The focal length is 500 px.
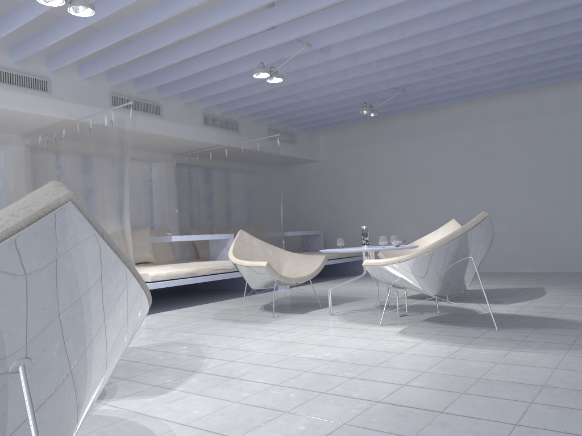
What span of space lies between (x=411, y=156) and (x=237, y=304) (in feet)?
13.8

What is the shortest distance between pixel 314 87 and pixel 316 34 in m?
1.29

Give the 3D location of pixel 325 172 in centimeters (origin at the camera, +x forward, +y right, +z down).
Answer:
(902, 62, -81)

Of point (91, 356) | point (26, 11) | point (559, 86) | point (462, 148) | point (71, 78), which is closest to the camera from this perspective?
point (91, 356)

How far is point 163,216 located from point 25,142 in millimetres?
2216

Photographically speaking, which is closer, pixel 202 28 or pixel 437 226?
pixel 202 28

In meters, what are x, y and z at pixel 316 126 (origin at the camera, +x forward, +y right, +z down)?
(8.60, 0.43, -1.57)

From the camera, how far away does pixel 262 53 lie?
5223 millimetres

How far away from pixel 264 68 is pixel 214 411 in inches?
142

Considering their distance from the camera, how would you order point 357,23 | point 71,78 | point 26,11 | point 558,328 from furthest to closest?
point 71,78 → point 357,23 → point 26,11 → point 558,328

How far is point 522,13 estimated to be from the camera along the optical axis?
439 cm

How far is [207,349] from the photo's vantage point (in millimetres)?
3055

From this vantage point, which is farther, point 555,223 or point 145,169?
point 145,169

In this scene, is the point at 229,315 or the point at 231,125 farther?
the point at 231,125

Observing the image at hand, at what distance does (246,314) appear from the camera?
4.41 metres

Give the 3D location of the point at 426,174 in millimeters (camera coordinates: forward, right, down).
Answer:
(7910, 2127, -682)

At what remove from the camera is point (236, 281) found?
22.2ft

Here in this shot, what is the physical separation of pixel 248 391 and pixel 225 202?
16.2 ft

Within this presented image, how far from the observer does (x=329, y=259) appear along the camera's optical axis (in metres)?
7.43

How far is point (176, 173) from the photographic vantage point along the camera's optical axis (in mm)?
7563

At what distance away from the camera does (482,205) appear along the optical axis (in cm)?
741

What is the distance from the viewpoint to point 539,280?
586cm

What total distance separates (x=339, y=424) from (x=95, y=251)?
121cm
